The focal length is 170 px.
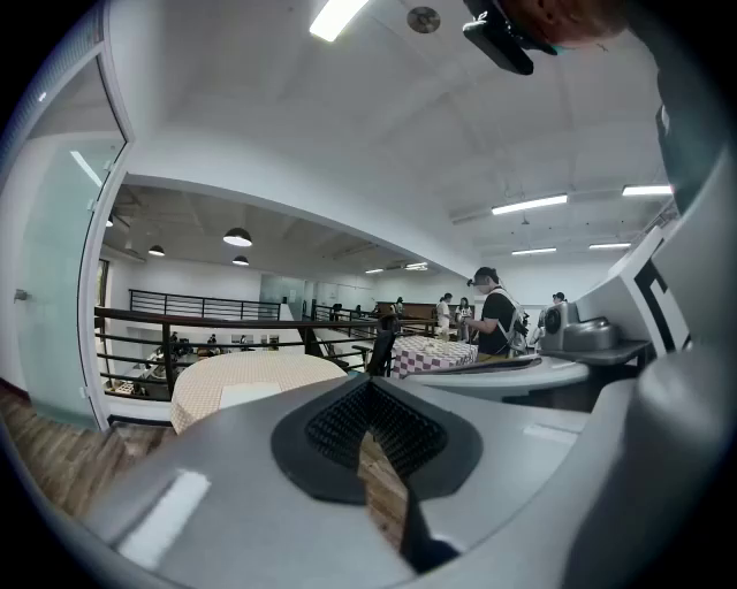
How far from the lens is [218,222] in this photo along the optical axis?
14.891 ft

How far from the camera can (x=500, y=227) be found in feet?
13.394

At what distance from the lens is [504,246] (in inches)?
195.12

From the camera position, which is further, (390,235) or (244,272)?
(244,272)

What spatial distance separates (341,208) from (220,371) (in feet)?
6.775

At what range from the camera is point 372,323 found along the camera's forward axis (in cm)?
239.8

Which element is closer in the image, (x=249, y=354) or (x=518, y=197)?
(x=249, y=354)

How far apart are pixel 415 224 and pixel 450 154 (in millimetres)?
1417

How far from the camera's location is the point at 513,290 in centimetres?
489.6

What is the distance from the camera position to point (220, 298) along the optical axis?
5591 mm

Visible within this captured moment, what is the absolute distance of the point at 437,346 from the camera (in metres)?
1.909

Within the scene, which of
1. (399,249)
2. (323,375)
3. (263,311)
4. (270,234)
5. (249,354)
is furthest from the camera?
(263,311)

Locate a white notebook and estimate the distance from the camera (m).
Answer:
(251,395), 0.666 m

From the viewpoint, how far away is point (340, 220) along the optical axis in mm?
2047

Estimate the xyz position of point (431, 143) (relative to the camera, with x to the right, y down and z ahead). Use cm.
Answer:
(101.7, -236.4, 217.7)

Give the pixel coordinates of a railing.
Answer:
(209, 314)

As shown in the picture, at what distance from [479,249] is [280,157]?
247.97 inches

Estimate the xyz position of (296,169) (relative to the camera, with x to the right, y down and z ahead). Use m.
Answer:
(-0.825, -1.419, 1.700)

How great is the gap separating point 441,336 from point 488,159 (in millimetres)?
3066
